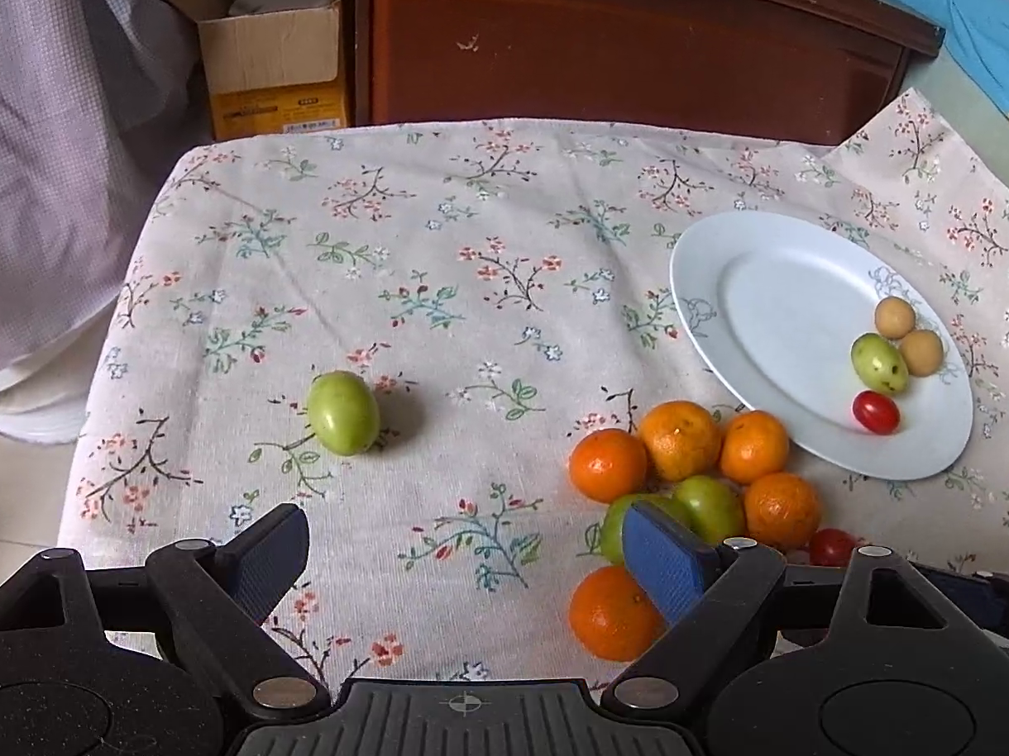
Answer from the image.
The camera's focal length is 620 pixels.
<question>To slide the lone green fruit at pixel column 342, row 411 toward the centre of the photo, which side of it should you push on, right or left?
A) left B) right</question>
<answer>A</answer>
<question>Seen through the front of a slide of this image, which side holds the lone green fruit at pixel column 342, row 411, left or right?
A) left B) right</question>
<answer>A</answer>
